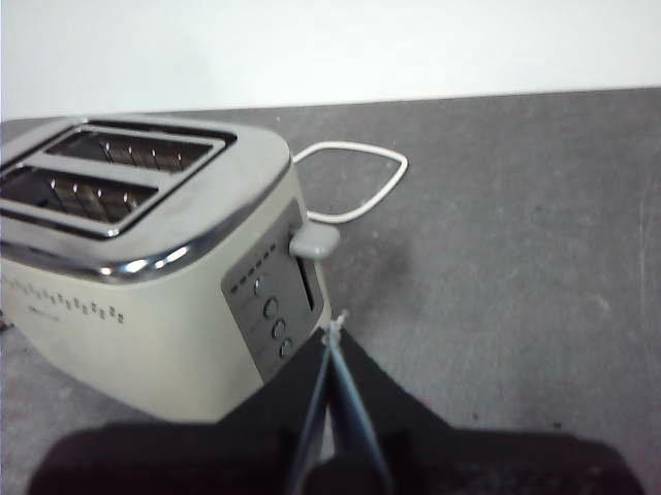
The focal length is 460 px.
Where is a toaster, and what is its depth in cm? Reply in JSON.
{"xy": [161, 253], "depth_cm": 23.2}
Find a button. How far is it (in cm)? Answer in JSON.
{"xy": [272, 304], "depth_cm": 29.4}
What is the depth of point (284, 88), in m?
0.783
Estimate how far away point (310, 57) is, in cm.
73.8
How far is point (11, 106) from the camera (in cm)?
95.9
